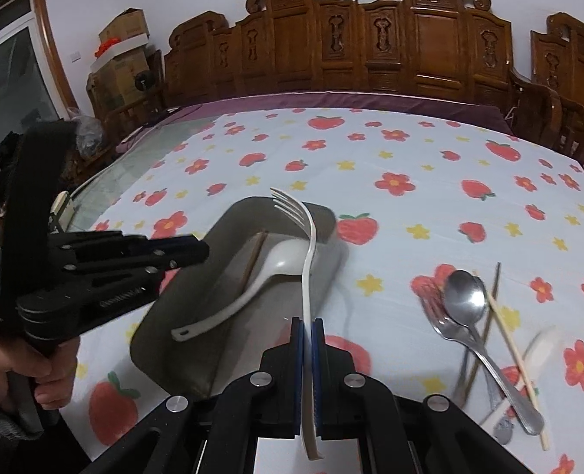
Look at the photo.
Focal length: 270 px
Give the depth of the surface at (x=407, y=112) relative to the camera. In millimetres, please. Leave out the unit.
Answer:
835
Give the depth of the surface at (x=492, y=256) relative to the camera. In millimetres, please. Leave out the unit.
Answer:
234
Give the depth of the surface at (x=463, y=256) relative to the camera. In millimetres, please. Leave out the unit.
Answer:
244
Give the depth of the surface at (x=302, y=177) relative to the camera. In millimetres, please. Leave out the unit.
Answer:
400
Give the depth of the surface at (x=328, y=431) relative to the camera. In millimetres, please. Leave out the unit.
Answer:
60
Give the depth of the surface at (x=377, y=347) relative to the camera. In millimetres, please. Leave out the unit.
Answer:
200
